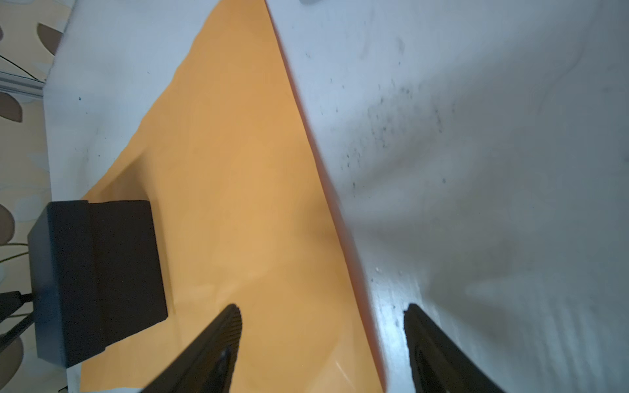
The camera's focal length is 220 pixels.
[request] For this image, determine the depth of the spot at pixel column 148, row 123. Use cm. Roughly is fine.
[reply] 25 cm
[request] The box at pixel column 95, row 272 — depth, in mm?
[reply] 194 mm
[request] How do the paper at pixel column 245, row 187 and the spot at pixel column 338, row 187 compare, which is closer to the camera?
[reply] The spot at pixel column 338, row 187
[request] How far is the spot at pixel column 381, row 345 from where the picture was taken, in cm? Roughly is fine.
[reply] 12 cm
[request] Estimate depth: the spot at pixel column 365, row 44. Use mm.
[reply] 118 mm
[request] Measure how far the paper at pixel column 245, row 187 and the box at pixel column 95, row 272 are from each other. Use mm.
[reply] 161 mm
